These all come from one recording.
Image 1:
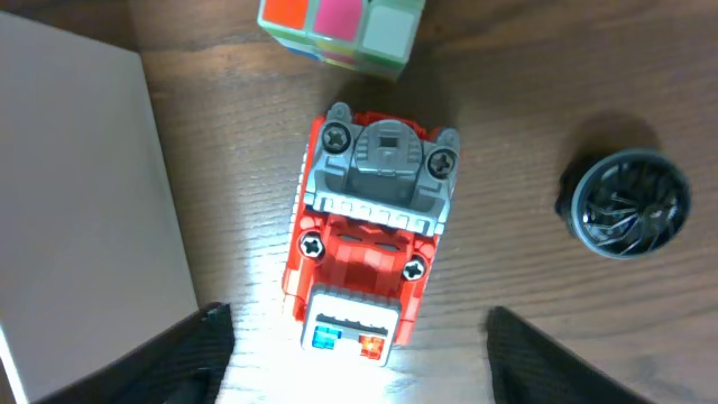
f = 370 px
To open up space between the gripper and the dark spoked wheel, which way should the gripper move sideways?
left
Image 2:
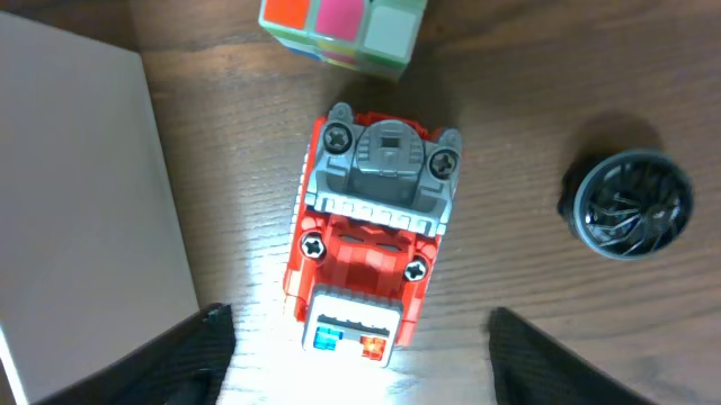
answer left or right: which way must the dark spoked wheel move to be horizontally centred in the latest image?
left
